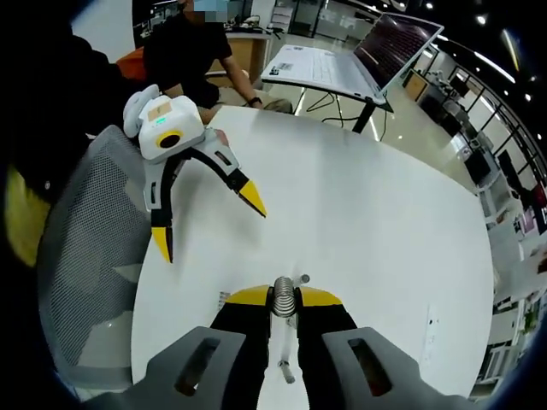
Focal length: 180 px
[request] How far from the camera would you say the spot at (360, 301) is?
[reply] 10.0 inches.
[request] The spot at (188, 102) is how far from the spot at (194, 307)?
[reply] 10.5 inches.
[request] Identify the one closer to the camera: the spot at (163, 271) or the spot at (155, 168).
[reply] The spot at (155, 168).
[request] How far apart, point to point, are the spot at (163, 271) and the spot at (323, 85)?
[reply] 17.3 inches.
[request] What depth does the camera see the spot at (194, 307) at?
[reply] 8.5 inches.
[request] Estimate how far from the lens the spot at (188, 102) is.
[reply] 5.8 inches.
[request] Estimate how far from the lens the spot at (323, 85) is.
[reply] 11.5 inches.
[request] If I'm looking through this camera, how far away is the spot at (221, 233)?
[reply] 10.9 inches.
